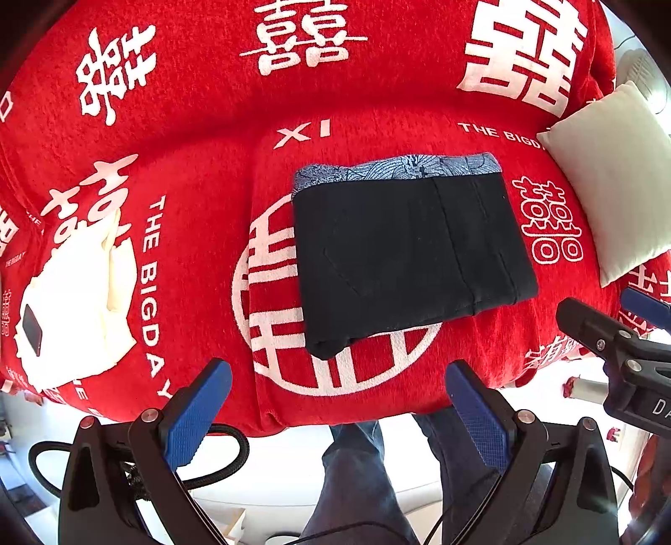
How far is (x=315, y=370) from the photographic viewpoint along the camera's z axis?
317 millimetres

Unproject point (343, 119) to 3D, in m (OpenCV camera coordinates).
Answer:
(0.010, -0.299, 0.398)

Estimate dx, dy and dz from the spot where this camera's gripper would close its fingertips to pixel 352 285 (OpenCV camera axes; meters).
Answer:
(0.014, -0.035, 0.120)

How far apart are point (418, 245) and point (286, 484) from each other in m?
0.931

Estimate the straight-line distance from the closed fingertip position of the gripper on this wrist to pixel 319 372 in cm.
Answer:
20.2

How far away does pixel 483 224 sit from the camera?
26.2cm

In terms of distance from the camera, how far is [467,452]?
0.284 metres

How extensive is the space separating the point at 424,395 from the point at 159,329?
0.389 meters

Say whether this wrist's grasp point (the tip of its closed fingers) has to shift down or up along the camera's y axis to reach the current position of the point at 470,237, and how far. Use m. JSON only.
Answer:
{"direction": "up", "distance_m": 0.088}

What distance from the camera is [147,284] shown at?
318 mm

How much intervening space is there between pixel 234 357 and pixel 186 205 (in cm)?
25.5

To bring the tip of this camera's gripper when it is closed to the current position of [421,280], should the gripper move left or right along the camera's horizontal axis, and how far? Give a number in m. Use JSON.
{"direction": "right", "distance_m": 0.085}

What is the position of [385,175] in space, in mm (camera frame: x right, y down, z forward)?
(55, -126, 274)

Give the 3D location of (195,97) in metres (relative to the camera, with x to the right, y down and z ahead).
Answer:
(-0.234, -0.310, 0.292)

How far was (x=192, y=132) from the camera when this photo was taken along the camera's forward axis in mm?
358

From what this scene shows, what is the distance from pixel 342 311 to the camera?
0.246m

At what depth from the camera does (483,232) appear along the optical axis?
10.27 inches

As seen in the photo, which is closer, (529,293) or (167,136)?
(529,293)

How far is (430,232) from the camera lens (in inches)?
10.41

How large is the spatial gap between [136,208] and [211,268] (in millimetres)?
217

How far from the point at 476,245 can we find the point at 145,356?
1.537ft

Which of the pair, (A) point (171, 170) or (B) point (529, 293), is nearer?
(B) point (529, 293)

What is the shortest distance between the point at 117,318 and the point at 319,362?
0.329 meters

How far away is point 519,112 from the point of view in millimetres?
370

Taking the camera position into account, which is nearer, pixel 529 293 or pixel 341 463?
pixel 529 293
